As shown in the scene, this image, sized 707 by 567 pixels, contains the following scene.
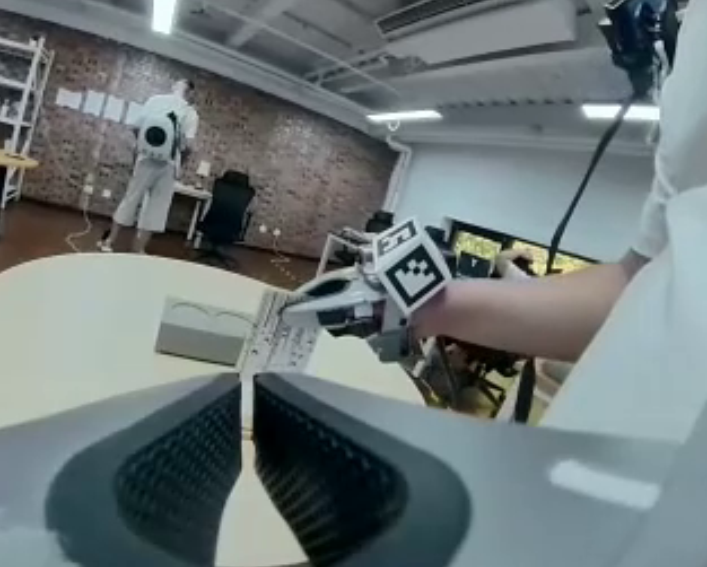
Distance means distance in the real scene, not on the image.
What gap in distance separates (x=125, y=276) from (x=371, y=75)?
3.91 meters

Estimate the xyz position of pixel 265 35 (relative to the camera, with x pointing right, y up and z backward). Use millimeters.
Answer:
(-822, 2754, -3067)

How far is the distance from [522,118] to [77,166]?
5.42 meters

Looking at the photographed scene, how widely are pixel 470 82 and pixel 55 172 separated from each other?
16.612 feet

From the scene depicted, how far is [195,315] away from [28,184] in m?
4.11

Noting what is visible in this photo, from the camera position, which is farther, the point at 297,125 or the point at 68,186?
the point at 297,125

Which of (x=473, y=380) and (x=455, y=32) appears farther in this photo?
(x=473, y=380)

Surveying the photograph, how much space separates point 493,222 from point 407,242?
460.9 cm

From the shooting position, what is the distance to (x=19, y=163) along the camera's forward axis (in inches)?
59.04

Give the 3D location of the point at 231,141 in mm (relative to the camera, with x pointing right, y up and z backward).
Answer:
(-1492, 1802, -3883)

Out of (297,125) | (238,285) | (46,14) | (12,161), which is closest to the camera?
(238,285)

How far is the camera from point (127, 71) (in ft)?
9.35

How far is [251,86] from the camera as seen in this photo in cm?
377.9

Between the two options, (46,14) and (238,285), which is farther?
(46,14)

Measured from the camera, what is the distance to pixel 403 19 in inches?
86.00

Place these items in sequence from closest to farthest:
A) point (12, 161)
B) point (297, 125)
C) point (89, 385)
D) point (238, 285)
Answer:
point (89, 385), point (238, 285), point (12, 161), point (297, 125)

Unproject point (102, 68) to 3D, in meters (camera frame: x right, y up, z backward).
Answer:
(-2.797, 2.446, -2.666)

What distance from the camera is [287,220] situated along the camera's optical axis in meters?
4.78

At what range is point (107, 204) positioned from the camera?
330.7 cm

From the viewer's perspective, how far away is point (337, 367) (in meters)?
0.82

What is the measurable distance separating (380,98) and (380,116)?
0.85 m

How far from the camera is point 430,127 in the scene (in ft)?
15.57

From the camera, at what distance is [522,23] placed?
6.196 feet
